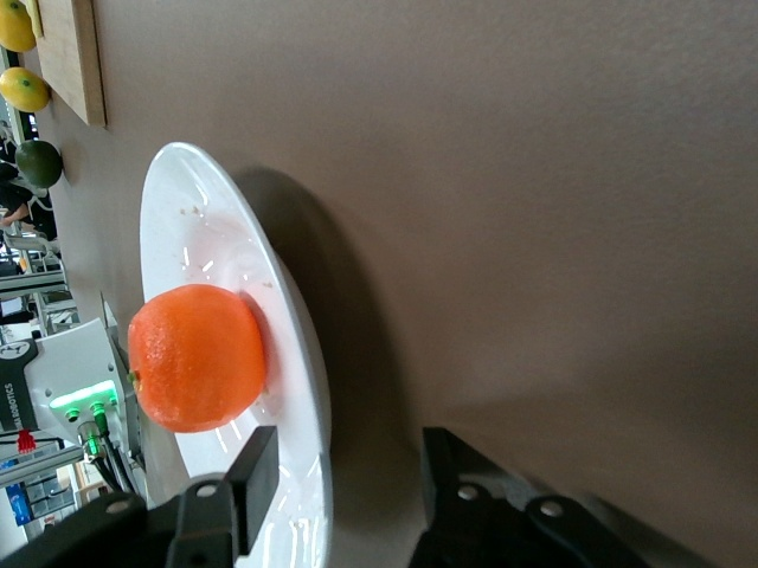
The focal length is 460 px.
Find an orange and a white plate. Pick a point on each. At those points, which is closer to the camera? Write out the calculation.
Orange: pixel (196, 346), depth ~ 20.8 cm
White plate: pixel (201, 233), depth ~ 24.9 cm
Comparison: 20.8 < 24.9
Closer: orange
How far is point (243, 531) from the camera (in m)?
0.122
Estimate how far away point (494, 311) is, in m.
0.126
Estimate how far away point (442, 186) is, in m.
0.133
